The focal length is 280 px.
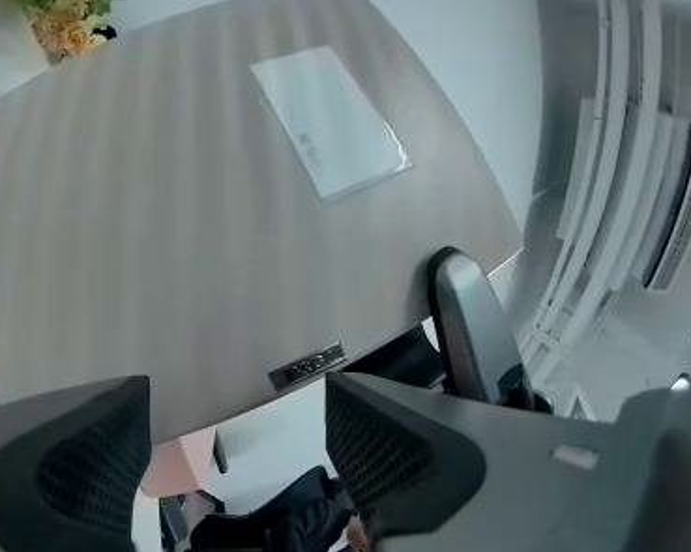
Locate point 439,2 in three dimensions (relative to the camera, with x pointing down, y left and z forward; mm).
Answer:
(-898, -401, 741)

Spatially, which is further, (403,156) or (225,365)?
(403,156)

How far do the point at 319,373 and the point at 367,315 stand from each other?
33 millimetres

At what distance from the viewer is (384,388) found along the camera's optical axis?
8.5cm

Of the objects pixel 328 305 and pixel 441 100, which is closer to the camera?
pixel 328 305

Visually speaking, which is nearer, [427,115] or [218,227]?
[218,227]

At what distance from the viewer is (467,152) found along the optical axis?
16.5 centimetres

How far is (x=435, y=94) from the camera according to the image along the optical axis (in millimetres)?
165

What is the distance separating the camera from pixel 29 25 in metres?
0.114

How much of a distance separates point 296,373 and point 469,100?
4.219ft

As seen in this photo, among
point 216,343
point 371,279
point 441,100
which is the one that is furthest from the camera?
point 441,100

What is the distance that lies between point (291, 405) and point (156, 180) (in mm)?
1179

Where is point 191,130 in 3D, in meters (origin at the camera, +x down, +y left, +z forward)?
(-0.073, 0.073, 0.114)

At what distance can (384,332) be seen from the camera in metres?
0.133

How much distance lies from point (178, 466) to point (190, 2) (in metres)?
0.868

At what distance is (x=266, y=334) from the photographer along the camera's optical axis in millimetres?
116

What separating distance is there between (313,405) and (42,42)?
1.363m

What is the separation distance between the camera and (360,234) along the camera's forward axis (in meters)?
0.134

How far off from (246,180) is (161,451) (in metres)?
0.242

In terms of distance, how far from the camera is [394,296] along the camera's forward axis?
0.448 feet

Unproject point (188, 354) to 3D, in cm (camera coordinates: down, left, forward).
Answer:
(3.5, 6.3, 10.5)

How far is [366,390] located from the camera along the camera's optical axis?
0.273 feet

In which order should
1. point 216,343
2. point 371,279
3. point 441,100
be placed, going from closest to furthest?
point 216,343 → point 371,279 → point 441,100
